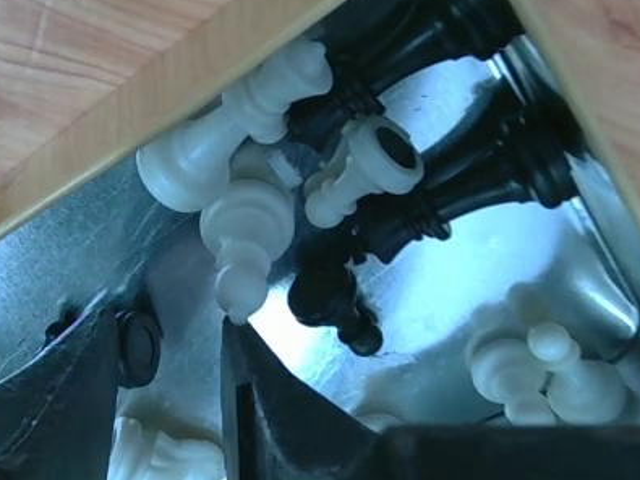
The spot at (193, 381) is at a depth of 17.2 cm.
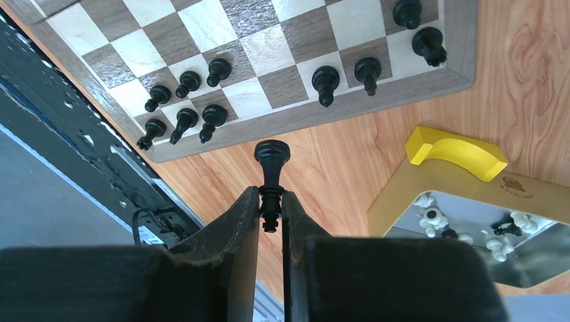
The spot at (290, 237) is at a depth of 8.5 cm.
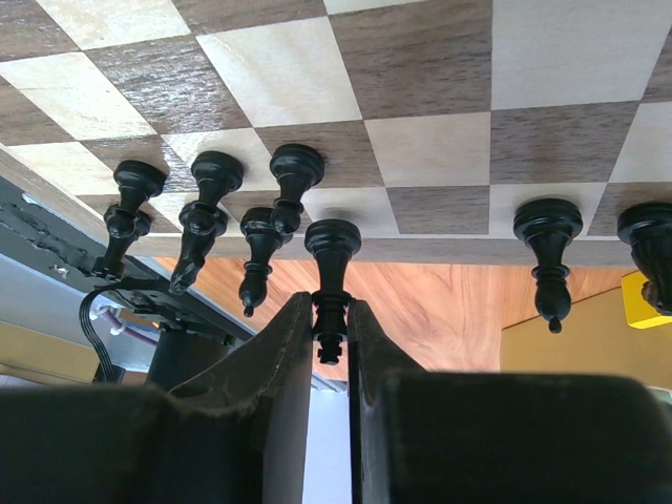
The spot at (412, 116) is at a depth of 10.9 cm.
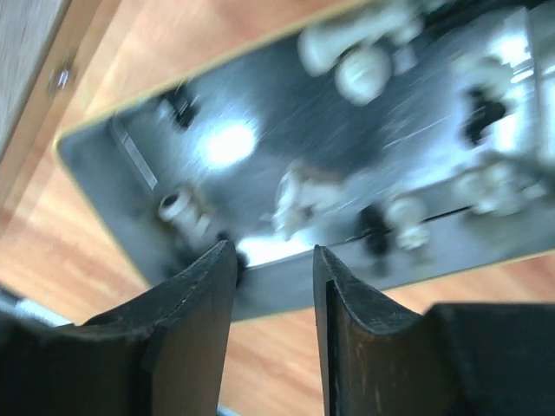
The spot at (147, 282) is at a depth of 25.0 cm.
